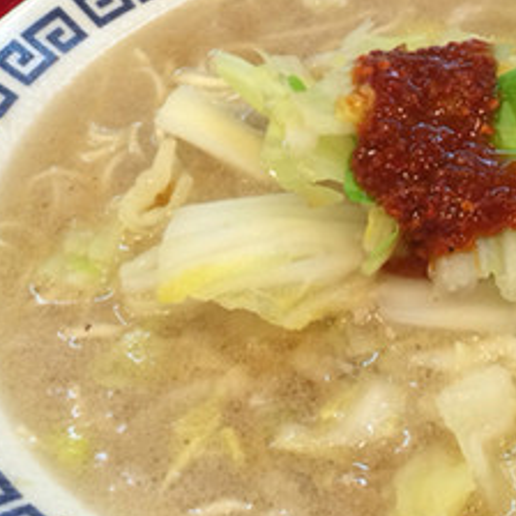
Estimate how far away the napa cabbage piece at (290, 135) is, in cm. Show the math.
Edges: (215, 52), (357, 202)
Real size ~ 5.0 cm
Apparent size = sqrt((357 - 215)**2 + (202 - 52)**2) = 207 px
Focal length ~ 1440 px
Depth = focal length * real size / apparent size = 1440 * 5.0 / 207 = 34.8 cm
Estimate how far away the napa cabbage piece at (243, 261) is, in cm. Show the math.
Edges: (160, 239), (365, 277)
Real size ~ 4.9 cm
Apparent size = sqrt((365 - 160)**2 + (277 - 239)**2) = 208 px
Depth = focal length * real size / apparent size = 1440 * 4.9 / 208 = 33.9 cm
